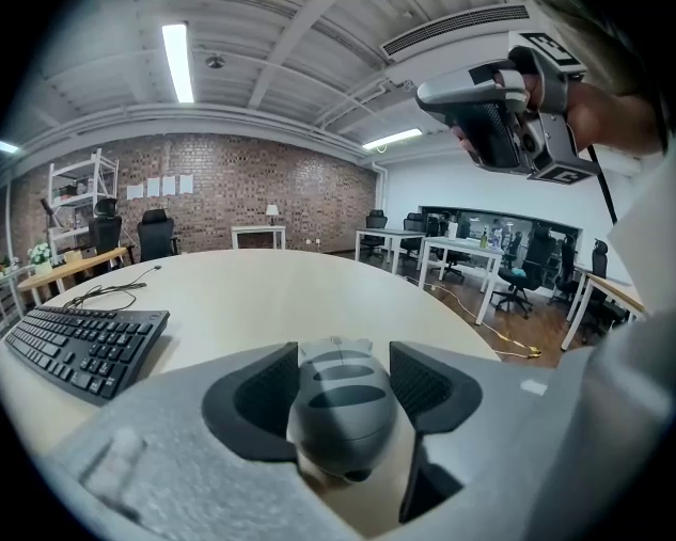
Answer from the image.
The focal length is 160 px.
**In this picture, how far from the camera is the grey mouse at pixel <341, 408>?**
0.064 meters from the camera.

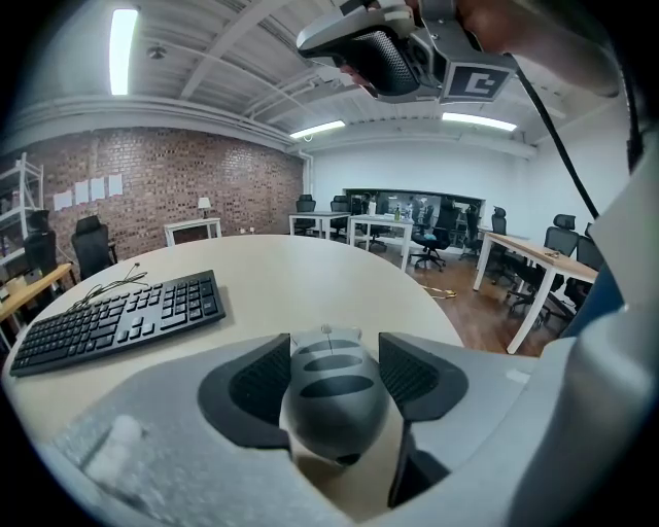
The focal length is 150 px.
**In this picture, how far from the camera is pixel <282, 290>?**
0.243 meters from the camera.

